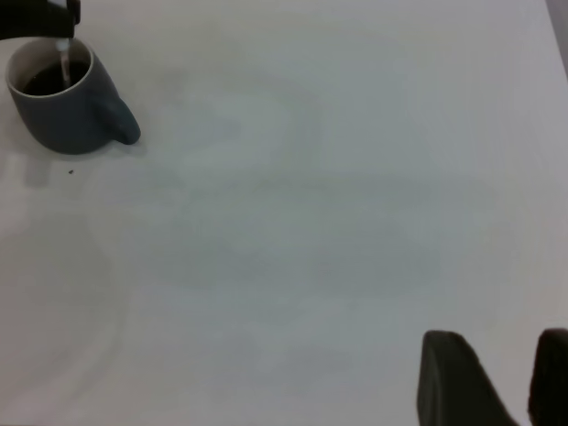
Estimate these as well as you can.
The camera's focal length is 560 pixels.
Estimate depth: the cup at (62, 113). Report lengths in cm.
The camera is 51.9 cm from the cup at (62, 113).
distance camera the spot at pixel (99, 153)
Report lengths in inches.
22.7 in, roughly.
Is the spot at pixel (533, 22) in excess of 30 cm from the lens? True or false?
true
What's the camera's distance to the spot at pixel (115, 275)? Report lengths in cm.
It's about 51.0 cm away.
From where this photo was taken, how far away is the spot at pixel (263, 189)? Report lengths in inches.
21.9 in, roughly.
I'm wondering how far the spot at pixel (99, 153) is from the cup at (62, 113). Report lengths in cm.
The distance is about 6.6 cm.
